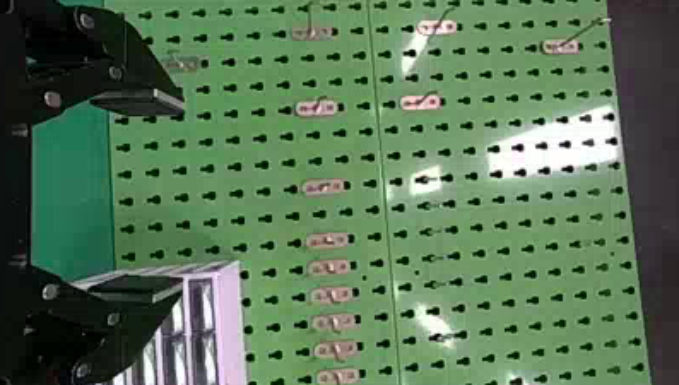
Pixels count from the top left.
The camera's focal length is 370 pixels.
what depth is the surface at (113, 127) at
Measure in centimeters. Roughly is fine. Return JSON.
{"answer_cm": 67}

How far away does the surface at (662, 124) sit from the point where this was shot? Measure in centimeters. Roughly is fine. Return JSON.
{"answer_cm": 81}

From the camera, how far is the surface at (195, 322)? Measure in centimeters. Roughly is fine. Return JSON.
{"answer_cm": 51}

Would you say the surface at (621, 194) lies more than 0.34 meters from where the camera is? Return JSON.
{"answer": true}

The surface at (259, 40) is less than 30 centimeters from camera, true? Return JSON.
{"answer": false}

